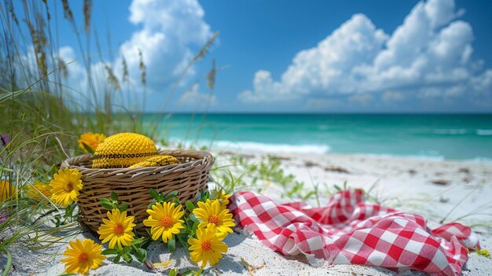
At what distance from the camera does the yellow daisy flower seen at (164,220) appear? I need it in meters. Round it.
0.68m

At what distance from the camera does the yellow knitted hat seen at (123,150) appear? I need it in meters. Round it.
0.82m

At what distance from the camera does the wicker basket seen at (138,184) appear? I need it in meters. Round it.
0.71m

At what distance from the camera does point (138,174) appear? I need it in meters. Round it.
0.69m

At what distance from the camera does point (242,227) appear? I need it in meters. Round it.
0.86m

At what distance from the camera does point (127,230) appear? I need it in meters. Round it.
0.68m

